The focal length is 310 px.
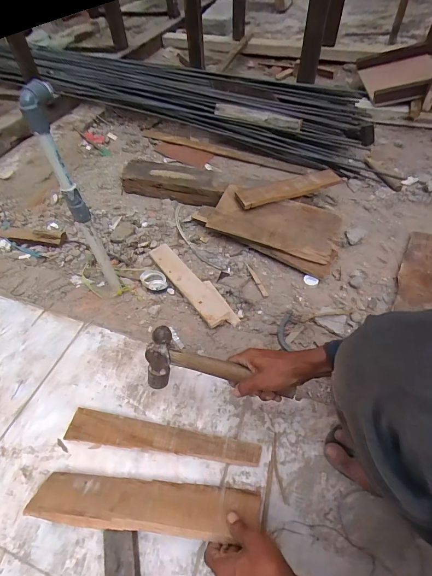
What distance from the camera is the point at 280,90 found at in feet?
4.059

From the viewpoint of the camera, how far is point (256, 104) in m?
1.235

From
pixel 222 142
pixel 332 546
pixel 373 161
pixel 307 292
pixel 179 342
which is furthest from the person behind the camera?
pixel 222 142

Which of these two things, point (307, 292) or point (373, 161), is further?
point (373, 161)

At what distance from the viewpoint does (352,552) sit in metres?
0.450

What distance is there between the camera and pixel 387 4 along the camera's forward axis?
1.692 metres

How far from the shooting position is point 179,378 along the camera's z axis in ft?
2.044

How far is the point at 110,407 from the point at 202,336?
0.789 ft

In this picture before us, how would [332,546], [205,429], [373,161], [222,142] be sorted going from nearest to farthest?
1. [332,546]
2. [205,429]
3. [373,161]
4. [222,142]

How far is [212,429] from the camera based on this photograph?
0.562 m

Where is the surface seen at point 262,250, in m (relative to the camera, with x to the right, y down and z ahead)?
(0.134, -0.107, 0.889)

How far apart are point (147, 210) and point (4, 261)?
46.2cm

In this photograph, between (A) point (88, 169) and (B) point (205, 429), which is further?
(A) point (88, 169)

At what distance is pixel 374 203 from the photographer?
1.019 metres

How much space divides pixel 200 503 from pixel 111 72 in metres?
1.842

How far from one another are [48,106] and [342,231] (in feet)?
4.321

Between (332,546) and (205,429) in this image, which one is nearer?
(332,546)

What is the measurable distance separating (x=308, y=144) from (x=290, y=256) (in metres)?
0.553

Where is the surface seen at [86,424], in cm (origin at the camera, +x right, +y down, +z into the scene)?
(-23.1, 24.4, 55.2)

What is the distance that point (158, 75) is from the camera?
147.8 cm

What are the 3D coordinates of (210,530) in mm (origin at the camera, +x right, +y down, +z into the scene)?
(-8, 337, 431)

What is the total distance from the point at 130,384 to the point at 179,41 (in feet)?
7.388

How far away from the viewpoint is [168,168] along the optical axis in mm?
1093
